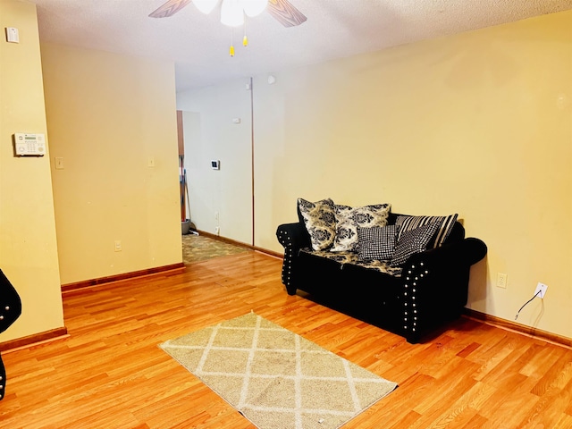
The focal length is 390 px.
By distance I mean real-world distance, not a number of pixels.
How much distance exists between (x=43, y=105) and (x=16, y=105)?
16 centimetres

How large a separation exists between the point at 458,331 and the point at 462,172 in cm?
125

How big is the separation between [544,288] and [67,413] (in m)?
3.16

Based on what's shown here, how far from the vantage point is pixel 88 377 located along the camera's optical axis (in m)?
2.33

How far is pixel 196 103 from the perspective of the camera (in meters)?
6.07

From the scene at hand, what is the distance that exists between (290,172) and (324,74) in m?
1.19

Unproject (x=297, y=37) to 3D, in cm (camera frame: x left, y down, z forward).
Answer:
(-9, -150, 332)

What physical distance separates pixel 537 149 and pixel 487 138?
354 mm

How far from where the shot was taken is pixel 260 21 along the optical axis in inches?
114

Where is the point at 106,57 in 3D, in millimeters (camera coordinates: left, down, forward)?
(1752, -1533, 3834)

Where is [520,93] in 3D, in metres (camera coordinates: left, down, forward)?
(-1.70, -0.88, 2.84)

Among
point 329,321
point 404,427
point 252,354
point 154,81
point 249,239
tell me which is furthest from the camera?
point 249,239

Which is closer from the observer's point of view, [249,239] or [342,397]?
[342,397]

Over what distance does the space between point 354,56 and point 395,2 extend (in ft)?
4.49

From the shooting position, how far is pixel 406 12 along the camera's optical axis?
270 centimetres

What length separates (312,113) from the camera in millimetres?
4371

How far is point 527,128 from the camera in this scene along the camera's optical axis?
2.83 m

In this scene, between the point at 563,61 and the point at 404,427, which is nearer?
the point at 404,427

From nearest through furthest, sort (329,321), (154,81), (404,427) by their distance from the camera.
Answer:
(404,427) → (329,321) → (154,81)

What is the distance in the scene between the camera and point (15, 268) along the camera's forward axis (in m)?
2.65

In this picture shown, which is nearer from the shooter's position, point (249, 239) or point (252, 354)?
point (252, 354)

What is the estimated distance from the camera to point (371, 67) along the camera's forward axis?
374 centimetres

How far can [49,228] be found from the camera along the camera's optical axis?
275 cm
